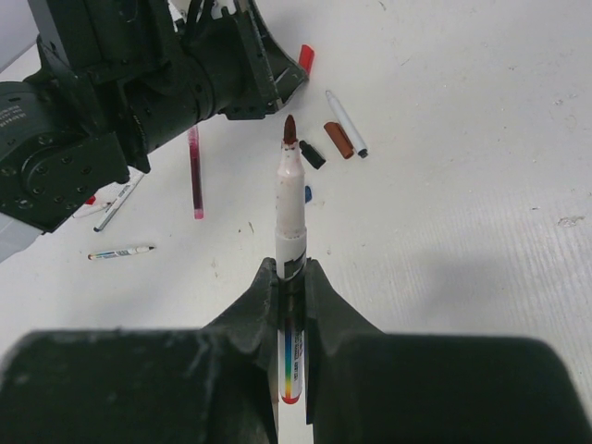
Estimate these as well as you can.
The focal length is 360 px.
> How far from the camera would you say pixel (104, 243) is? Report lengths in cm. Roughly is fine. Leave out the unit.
53
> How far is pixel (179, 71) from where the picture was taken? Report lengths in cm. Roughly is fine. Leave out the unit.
24
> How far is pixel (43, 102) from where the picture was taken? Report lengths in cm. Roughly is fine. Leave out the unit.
22
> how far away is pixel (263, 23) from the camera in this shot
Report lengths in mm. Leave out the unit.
305
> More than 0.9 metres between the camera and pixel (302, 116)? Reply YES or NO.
NO
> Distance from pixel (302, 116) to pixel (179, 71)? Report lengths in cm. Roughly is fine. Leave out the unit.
17
